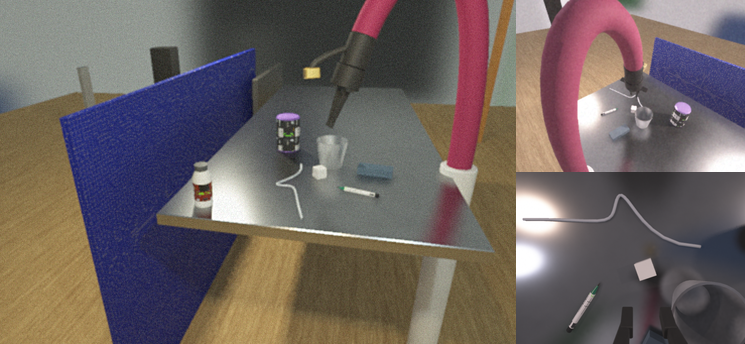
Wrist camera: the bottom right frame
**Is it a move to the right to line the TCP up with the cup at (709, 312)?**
Yes

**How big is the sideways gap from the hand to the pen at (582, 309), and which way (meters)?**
0.097 meters to the left

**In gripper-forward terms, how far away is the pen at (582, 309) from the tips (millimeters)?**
113 millimeters

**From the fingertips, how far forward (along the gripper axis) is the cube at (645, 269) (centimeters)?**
11.1 centimeters

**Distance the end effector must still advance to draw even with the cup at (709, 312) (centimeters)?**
9.2 centimeters

